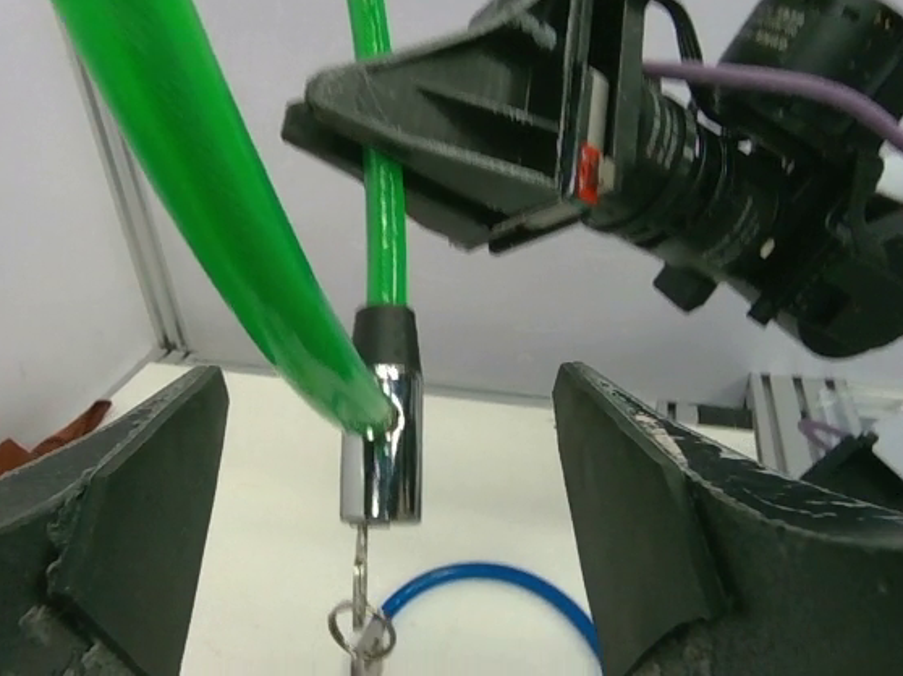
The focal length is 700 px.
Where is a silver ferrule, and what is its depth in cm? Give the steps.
Pixel: (382, 461)
Endpoints: (343, 444), (421, 444)
Apparent span = 421 - 343 = 78 px
Real span: about 2.0 cm
Distance = focal length * real span / apparent span = 700 * 2.0 / 78 = 17.9 cm
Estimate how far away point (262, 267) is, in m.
0.09
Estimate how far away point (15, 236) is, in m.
0.73
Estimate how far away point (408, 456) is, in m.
0.18
